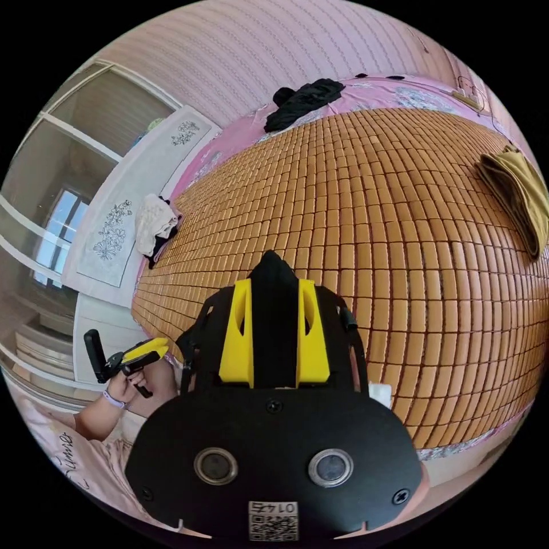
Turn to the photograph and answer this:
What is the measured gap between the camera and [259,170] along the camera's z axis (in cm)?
40.2

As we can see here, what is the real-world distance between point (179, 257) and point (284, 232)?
0.38m

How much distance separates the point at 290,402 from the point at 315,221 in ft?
0.83

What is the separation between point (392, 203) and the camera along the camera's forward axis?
18.6 cm

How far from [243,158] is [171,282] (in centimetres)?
51.6

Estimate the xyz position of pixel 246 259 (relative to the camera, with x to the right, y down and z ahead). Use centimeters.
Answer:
(-4.8, -3.8, 29.5)

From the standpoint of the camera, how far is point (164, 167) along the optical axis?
0.83 metres

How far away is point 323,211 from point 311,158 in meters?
0.18

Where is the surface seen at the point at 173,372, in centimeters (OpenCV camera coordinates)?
(-29.9, 27.7, 38.5)

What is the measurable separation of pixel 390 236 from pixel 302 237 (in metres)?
0.13

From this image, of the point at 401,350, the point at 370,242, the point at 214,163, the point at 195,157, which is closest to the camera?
the point at 401,350

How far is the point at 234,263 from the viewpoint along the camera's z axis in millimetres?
311

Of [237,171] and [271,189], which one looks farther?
[237,171]

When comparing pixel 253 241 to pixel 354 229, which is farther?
pixel 253 241

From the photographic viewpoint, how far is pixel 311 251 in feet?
0.76

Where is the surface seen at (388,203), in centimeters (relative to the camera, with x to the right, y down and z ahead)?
(17.5, -11.7, 19.0)

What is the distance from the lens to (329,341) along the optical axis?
7.1 centimetres

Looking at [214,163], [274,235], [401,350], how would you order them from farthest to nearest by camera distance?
[214,163]
[274,235]
[401,350]

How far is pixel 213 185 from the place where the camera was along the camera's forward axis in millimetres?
550

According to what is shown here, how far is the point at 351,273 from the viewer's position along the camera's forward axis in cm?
19.2

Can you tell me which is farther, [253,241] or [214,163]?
[214,163]

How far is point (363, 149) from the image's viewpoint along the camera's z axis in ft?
0.78

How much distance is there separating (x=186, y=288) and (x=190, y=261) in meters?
0.08
